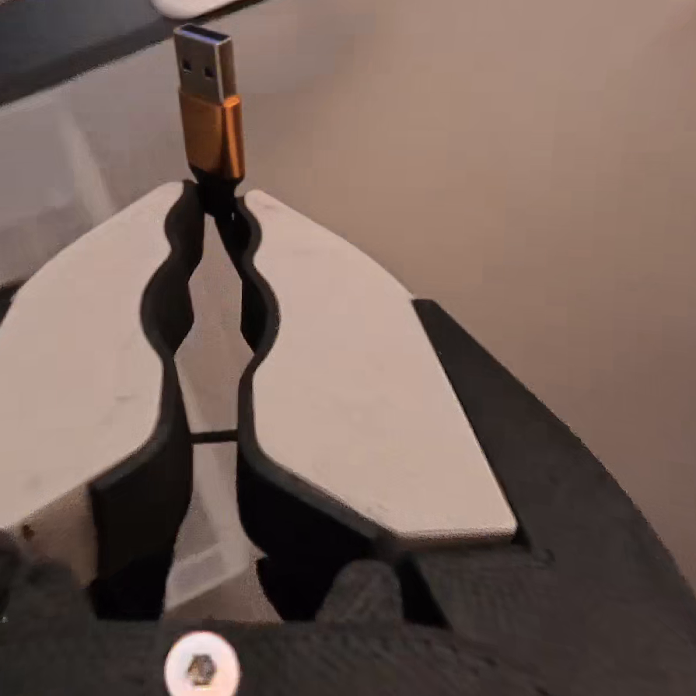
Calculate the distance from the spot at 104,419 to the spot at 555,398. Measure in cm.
Looks like 41.0 centimeters.
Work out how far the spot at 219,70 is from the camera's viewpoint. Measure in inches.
Estimated at 4.1 inches.
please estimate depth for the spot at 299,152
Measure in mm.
The spot at 299,152 sits about 478 millimeters away.
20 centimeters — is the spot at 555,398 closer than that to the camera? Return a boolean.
False
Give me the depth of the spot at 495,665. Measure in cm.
Its depth is about 5.9 centimeters.
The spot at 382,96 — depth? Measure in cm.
Its depth is about 50.7 centimeters.
